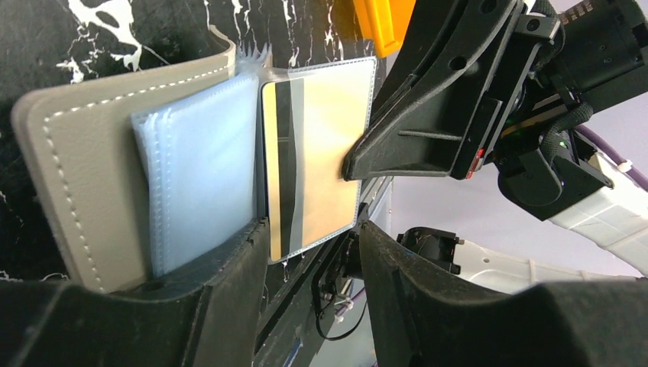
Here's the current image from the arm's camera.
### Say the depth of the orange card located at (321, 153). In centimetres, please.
14.5 cm

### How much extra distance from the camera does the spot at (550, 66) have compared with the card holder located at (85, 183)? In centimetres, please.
14.2 cm

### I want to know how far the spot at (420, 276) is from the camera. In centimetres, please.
8.2 cm

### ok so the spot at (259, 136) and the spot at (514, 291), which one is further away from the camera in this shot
the spot at (514, 291)

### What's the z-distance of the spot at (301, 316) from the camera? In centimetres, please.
38.0 cm

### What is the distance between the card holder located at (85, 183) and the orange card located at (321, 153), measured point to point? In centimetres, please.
8.8 cm

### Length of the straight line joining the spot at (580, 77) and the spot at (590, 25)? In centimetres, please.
3.1 cm

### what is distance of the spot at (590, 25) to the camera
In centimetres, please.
20.5 cm

